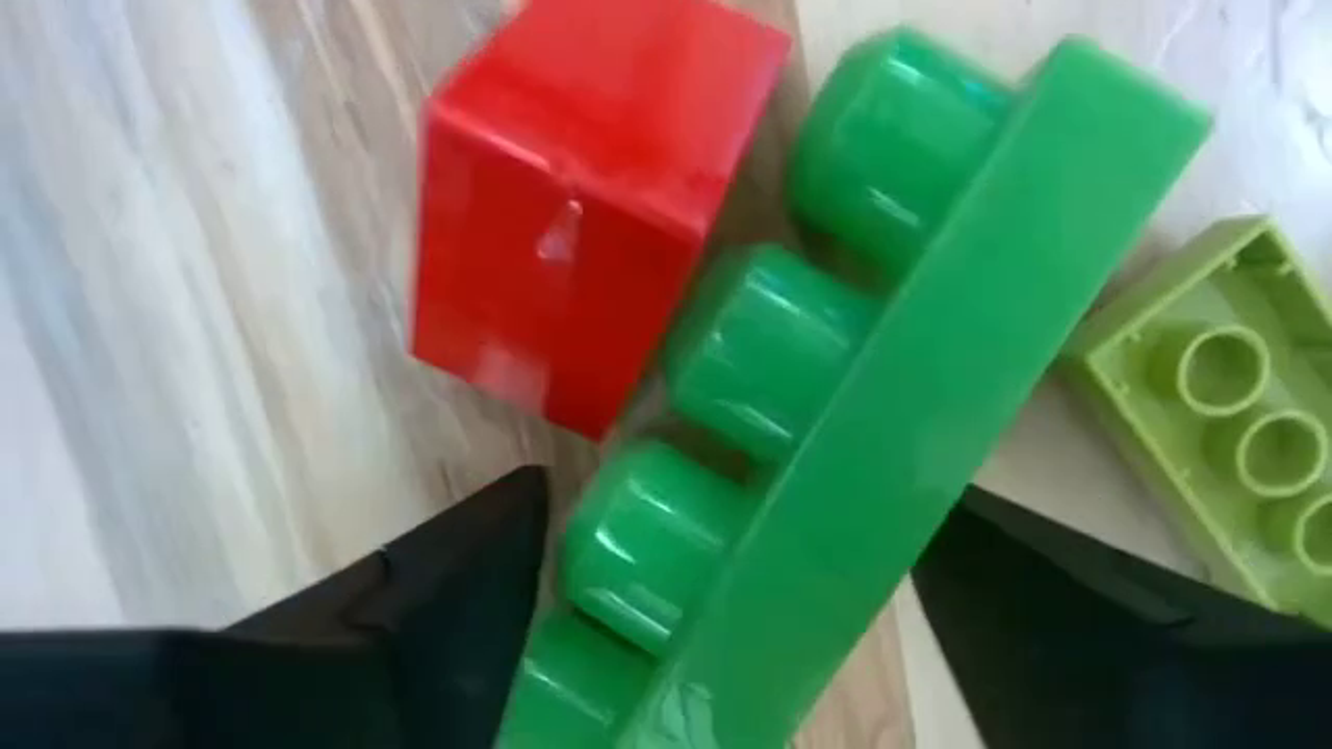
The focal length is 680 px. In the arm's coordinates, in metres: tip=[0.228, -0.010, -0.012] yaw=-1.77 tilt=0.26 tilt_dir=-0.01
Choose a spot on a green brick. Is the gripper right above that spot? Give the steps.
Green brick: at (833, 440)
Spot straight below the gripper: (732, 498)
Offset right in the image ≈ 0.010 m
Offset up in the image ≈ 0.015 m
Image right, in the arm's axes = (cos(yaw), sin(yaw)) = (cos(-1.77), sin(-1.77)) = (-0.198, -0.980)
Image up, in the arm's axes = (-sin(yaw), cos(yaw)) = (0.980, -0.198)
Move = offset right × image right + offset up × image up = 0.010 × (-0.198, -0.980) + 0.015 × (0.980, -0.198) = (0.013, -0.013) m
Goal = tip + move = (0.228, -0.010) + (0.013, -0.013) = (0.241, -0.023) m
Distance to move = √(0.013² + (-0.013)²) = 0.018 m
Lined up (within 0.02 m)? 0.018 < 0.02, so yes
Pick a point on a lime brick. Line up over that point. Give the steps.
Lime brick: at (1218, 406)
Spot straight below the gripper: (732, 498)
Offset right in the image ≈ 0.069 m
Offset up in the image ≈ 0.016 m
Image right, in the arm's axes = (cos(yaw), sin(yaw)) = (cos(-1.77), sin(-1.77)) = (-0.198, -0.980)
Image up, in the arm's axes = (-sin(yaw), cos(yaw)) = (0.980, -0.198)
Move = offset right × image right + offset up × image up = 0.069 × (-0.198, -0.980) + 0.016 × (0.980, -0.198) = (0.002, -0.071) m
Goal = tip + move = (0.228, -0.010) + (0.002, -0.071) = (0.230, -0.081) m
Distance to move = √(0.002² + (-0.071)²) = 0.071 m
Lined up to begin with (within 0.02 m)? 0.071 ≥ 0.02, so no
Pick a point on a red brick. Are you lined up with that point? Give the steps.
Red brick: at (585, 198)
Spot straight below the gripper: (732, 498)
Offset right in the image ≈ -0.016 m
Offset up in the image ≈ 0.041 m
Image right, in the arm's axes = (cos(yaw), sin(yaw)) = (cos(-1.77), sin(-1.77)) = (-0.198, -0.980)
Image up, in the arm's axes = (-sin(yaw), cos(yaw)) = (0.980, -0.198)
Move = offset right × image right + offset up × image up = -0.016 × (-0.198, -0.980) + 0.041 × (0.980, -0.198) = (0.043, 0.008) m
Goal = tip + move = (0.228, -0.010) + (0.043, 0.008) = (0.271, -0.002) m
Distance to move = √(0.043² + 0.008²) = 0.044 m
Lined up (within 0.02 m)? 0.044 ≥ 0.02, so no
